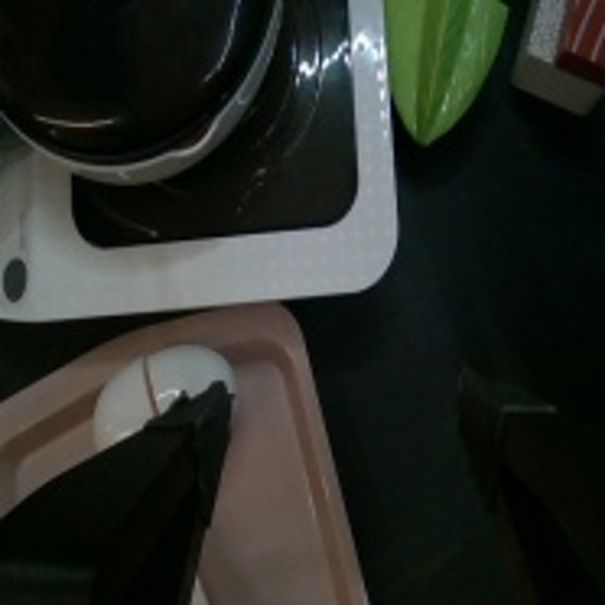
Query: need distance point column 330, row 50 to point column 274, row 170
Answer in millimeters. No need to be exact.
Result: Around 46 mm.
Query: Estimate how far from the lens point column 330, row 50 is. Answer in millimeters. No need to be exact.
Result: Roughly 220 mm.
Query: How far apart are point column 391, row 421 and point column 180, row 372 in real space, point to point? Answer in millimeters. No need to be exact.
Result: The distance is about 100 mm.
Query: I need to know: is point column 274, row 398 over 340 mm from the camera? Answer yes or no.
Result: No.
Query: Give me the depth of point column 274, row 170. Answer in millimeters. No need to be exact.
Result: Roughly 213 mm from the viewpoint.
